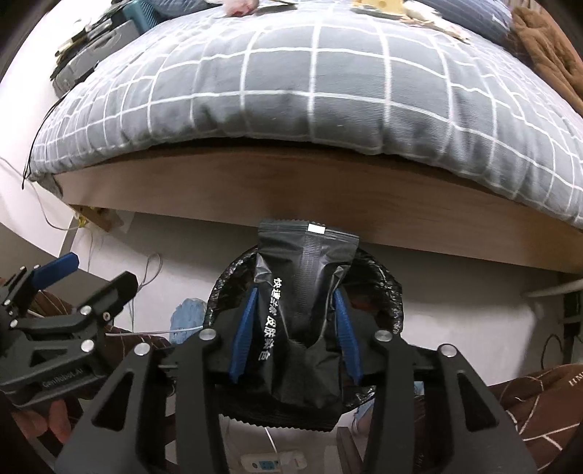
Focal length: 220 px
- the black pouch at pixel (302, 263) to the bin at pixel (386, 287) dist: 0.22 m.
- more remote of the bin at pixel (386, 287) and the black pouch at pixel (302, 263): The bin.
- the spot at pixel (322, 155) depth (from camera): 0.19 m.
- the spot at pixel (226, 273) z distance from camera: 0.33 m.
